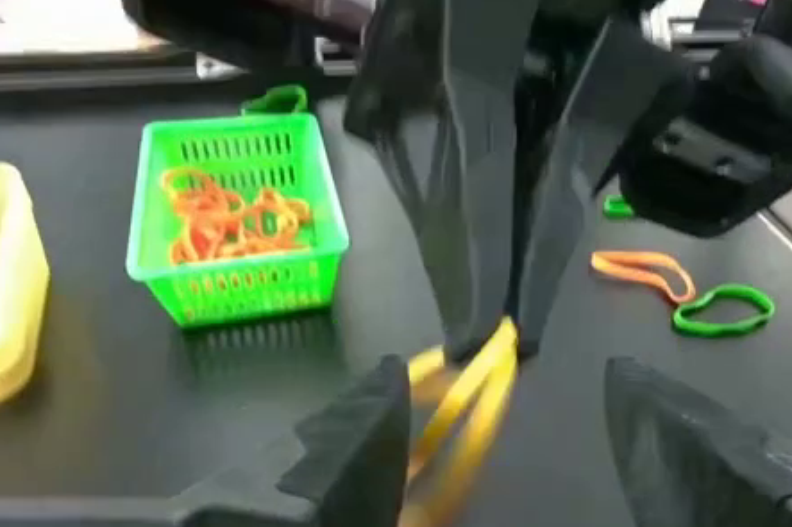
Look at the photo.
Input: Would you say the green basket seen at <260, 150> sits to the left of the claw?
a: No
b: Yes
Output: b
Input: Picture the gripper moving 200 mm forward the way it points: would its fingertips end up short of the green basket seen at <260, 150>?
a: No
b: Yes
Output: b
